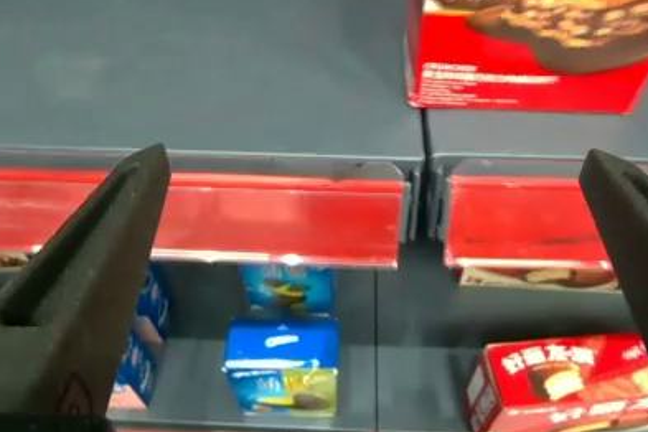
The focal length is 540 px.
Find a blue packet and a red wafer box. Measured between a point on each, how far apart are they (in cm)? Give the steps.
Blue packet: pixel (282, 353), depth ~ 47.7 cm
Red wafer box: pixel (561, 388), depth ~ 47.2 cm
Offset in the image plane ~ 24.8 cm
Depth offset = 47.7 - 47.2 = 0.5 cm
Total distance = sqrt(offset in the image plane**2 + depth offset**2) = sqrt(24.8**2 + 0.5**2) = 24.8 cm
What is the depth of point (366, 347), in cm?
61.1
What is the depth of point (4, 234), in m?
0.245
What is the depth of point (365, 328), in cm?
62.2
